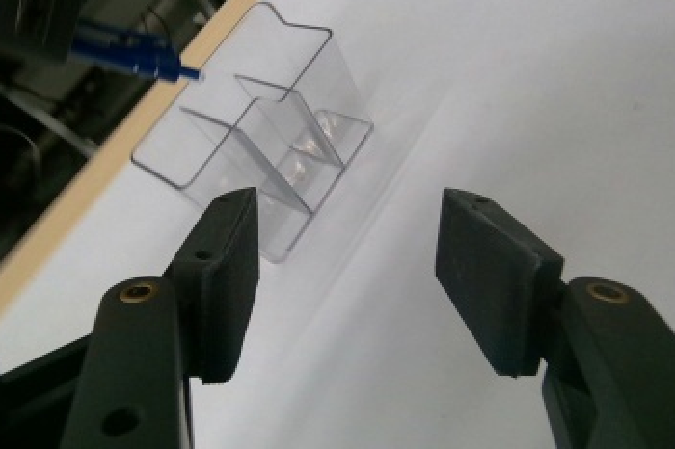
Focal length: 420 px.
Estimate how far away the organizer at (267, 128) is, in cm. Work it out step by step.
Real size ≈ 11.5 cm
Edges: (216, 195), (332, 34)
Size in pixels = √((332 − 216)² + (195 − 34)²) = 198 px
Depth = focal length × real size ÷ size in pixels = 420 × 11.5 ÷ 198 = 24.4 cm
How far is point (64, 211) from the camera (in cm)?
45.6
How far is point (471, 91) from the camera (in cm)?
29.2
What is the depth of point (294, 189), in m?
0.269
